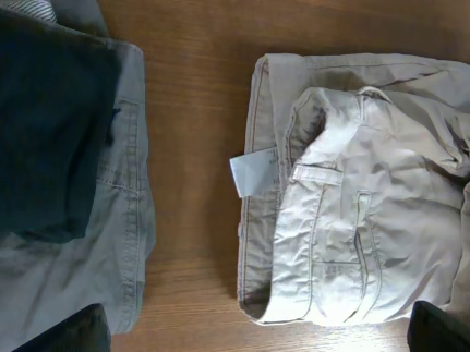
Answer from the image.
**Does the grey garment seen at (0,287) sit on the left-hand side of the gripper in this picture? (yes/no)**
yes

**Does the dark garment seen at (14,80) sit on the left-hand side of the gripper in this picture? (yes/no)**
yes

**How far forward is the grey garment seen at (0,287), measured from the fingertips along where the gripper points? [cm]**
10.6 cm

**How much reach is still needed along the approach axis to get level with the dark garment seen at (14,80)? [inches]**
5.6 in

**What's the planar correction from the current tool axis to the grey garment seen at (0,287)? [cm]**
left by 16.8 cm and down by 7.9 cm

